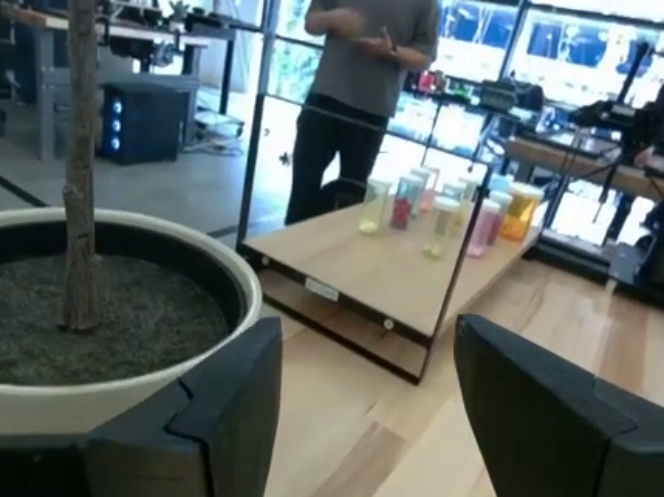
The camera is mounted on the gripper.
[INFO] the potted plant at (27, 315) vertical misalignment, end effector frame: down by 2.9cm
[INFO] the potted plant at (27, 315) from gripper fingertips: 13.9cm
